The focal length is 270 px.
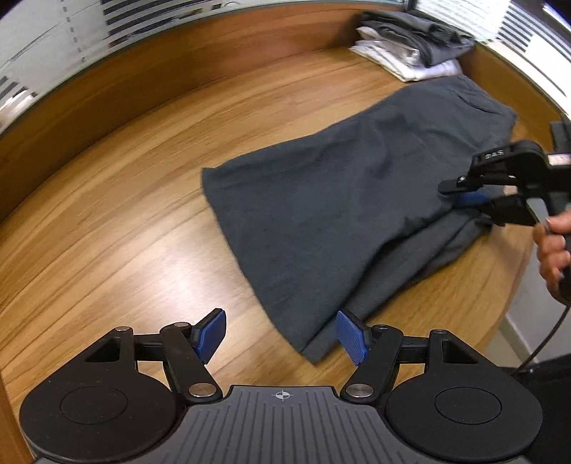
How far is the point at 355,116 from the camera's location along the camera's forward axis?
36.7 centimetres

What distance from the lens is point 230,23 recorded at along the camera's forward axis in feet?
1.064

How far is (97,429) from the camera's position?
3.6 cm

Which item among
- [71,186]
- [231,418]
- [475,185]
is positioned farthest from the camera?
[71,186]

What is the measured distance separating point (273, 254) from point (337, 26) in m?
0.536

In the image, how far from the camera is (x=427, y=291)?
0.827ft

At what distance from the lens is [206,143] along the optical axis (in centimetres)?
34.3

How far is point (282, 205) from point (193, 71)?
1.017 feet

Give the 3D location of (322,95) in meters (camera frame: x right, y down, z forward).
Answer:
(0.069, -0.270, 0.415)

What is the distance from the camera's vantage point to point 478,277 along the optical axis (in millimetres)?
262

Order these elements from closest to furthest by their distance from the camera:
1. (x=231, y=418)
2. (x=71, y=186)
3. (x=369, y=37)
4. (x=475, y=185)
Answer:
(x=231, y=418) < (x=475, y=185) < (x=71, y=186) < (x=369, y=37)

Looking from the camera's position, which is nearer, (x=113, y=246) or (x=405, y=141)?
(x=113, y=246)

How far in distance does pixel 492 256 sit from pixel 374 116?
0.275m

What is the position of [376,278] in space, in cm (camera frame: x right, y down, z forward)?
(9.1, 2.9, 25.0)

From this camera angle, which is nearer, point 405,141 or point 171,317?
point 171,317

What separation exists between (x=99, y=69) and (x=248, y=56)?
0.269 meters

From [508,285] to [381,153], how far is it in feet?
0.837

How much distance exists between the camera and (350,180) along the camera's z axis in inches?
12.34

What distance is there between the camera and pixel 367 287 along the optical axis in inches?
9.67

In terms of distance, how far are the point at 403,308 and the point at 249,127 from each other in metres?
0.314

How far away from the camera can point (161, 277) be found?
9.78 inches

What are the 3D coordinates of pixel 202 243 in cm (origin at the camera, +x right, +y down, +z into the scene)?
(-8.4, -0.5, 26.8)

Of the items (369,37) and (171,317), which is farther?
(369,37)
